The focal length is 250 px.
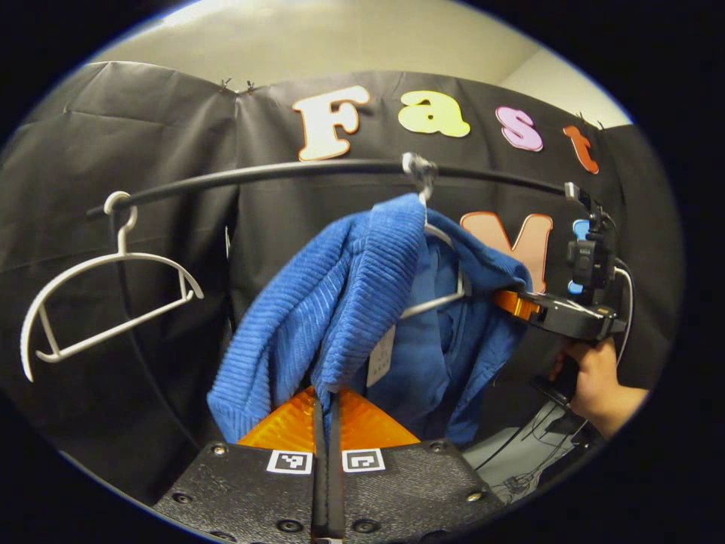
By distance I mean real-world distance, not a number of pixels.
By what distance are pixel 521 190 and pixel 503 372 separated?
25.64 inches

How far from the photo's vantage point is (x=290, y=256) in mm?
688

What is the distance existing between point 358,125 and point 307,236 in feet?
1.404

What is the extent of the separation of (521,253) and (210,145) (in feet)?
3.306

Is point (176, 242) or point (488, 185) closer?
point (176, 242)

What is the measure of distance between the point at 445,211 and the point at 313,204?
14.85 inches

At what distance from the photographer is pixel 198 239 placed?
0.532 meters

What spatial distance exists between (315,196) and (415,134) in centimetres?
37.9

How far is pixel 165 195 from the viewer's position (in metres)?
0.182

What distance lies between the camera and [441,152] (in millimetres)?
606

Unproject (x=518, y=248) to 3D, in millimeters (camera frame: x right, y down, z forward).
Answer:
(464, -77, 603)

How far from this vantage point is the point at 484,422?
0.652 m

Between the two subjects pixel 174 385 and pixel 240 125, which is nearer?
pixel 174 385

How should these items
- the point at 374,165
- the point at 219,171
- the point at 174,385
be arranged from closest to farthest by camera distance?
the point at 374,165, the point at 174,385, the point at 219,171

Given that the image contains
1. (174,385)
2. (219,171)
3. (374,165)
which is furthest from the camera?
(219,171)

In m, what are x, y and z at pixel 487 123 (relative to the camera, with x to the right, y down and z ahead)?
(0.444, -0.552, 0.578)

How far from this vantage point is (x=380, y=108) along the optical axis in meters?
0.605

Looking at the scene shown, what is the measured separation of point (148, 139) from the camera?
1.077 feet

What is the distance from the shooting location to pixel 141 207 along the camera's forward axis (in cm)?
35.4

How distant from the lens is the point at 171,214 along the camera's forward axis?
44.2 centimetres

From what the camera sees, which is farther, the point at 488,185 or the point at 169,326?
the point at 488,185

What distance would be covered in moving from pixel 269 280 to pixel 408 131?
0.678 meters

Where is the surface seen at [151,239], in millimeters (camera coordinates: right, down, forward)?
(-472, -90, 388)
